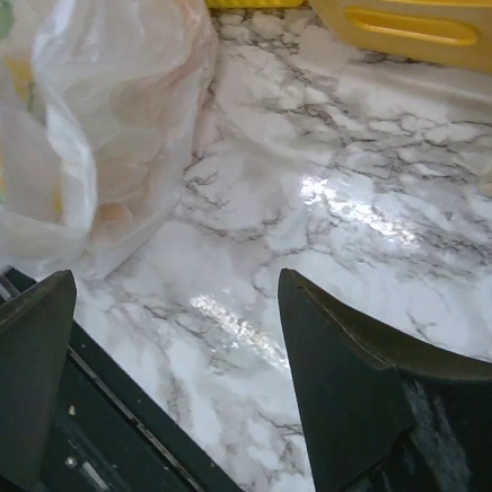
[request] What lateral offset do the fingertips have to make up to be aligned with the yellow tub at column 415, row 7? Roughly is fine.
[reply] 0.14 m to the right.
[request] Measured only along the gripper's pointing direction, how far away from the fingertips is the yellow tub at column 415, row 7? Roughly is fine.
[reply] 0.17 m.
